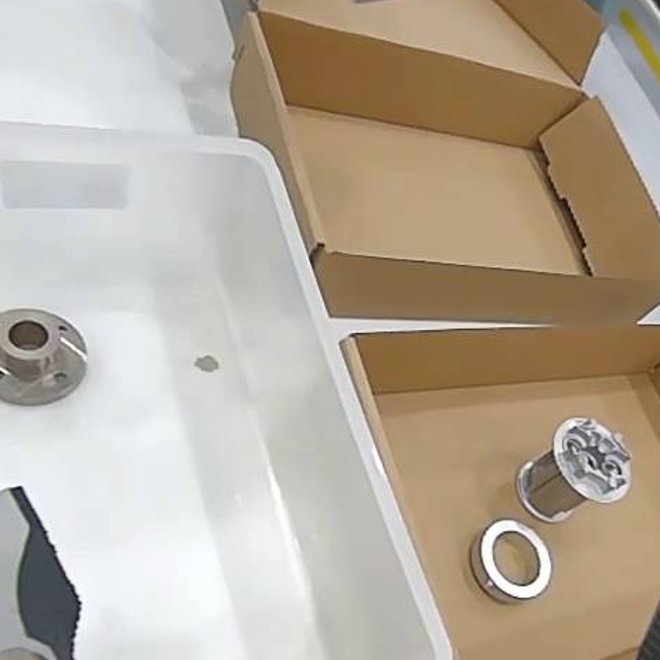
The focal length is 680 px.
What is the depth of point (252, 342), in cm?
39.1
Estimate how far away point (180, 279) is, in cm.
41.1
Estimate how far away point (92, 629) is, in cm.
31.0
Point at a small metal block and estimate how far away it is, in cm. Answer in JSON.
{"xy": [27, 357], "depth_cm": 33.4}
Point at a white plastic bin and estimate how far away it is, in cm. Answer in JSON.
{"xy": [217, 509], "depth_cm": 35.9}
